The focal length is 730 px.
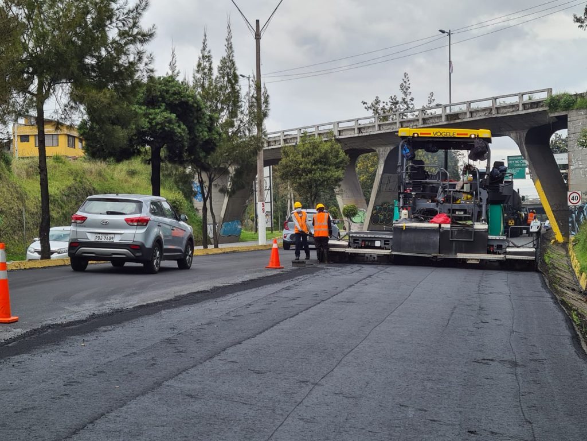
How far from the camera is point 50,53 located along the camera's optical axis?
19547 millimetres

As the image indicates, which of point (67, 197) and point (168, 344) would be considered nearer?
point (168, 344)

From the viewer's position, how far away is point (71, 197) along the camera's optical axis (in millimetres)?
37188

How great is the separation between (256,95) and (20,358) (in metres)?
29.0

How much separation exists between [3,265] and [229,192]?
27096mm

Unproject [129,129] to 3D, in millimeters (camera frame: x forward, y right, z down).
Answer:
(23734, -5335, -2962)

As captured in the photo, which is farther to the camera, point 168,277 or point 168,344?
point 168,277

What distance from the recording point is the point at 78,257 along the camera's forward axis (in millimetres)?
16219

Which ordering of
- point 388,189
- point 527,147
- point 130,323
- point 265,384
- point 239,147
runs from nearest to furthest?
point 265,384 < point 130,323 < point 239,147 < point 527,147 < point 388,189

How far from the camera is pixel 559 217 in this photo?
4184cm

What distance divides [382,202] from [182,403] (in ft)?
157

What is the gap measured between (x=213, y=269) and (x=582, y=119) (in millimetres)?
26573

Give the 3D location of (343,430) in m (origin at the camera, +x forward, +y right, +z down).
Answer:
(4.68, 0.32, 1.35)

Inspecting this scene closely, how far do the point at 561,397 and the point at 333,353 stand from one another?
2.20 m

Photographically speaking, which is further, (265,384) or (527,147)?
(527,147)

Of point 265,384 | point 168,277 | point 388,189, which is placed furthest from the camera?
point 388,189

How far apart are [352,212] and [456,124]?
1496 centimetres

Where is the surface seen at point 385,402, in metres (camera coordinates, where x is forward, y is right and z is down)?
(5.39, 0.68, 1.35)

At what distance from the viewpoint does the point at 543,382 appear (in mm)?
6266

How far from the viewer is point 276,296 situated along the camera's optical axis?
11641 mm

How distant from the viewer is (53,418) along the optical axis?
4.77 meters

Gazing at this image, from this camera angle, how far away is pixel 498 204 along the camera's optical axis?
19.0 m

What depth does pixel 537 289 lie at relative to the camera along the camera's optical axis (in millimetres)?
13906
